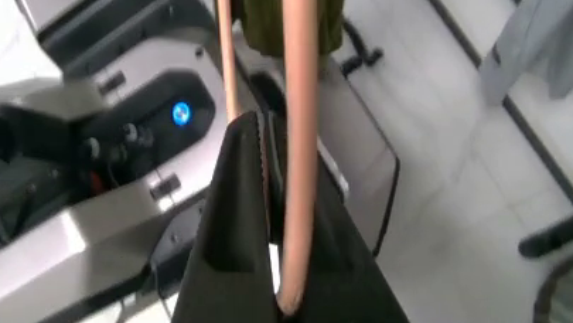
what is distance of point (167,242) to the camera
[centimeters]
38.1
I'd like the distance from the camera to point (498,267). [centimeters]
99.6
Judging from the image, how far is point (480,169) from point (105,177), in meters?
0.859
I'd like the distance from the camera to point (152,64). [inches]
15.0
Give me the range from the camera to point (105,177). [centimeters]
35.9
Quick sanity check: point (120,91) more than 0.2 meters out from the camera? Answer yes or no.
yes
